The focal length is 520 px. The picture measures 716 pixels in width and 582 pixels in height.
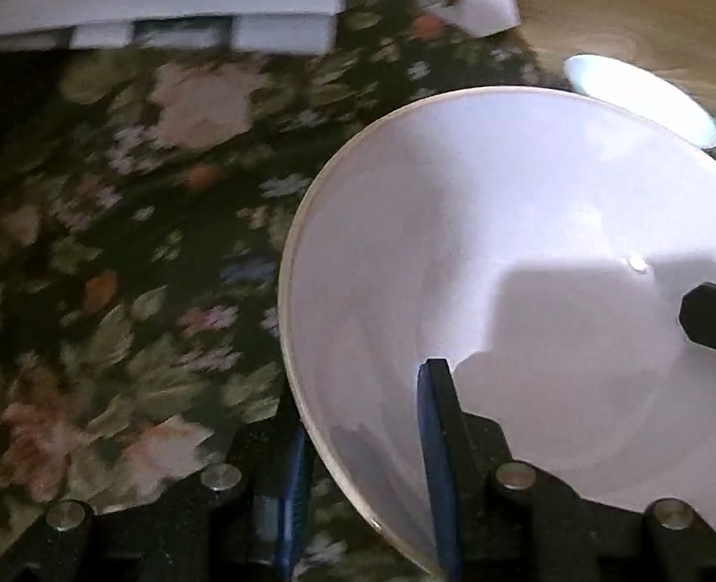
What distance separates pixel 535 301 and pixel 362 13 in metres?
0.174

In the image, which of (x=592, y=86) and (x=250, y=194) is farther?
(x=592, y=86)

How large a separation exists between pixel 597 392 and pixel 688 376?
3.2 cm

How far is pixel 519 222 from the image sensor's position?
16.2 centimetres

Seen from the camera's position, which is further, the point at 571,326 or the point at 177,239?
the point at 177,239

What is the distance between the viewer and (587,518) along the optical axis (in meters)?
0.064

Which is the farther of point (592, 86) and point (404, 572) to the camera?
point (592, 86)

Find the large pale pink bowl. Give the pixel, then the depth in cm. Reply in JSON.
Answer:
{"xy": [540, 293], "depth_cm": 15.8}

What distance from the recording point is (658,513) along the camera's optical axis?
0.207 ft

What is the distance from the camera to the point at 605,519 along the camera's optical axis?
0.068 meters

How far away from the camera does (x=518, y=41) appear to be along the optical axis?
0.380m

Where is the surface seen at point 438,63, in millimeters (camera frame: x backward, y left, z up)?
(-275, -46, 130)

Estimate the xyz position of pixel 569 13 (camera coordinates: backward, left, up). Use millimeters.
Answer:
(-363, -178, 229)

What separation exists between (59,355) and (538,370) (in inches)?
7.58

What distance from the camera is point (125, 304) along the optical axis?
0.222 meters

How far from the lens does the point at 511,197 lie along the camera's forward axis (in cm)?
16.0

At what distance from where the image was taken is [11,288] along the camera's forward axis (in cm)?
18.8

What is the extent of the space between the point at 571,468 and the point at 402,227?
0.270 ft

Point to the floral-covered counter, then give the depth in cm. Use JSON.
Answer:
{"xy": [101, 343], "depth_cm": 20.8}
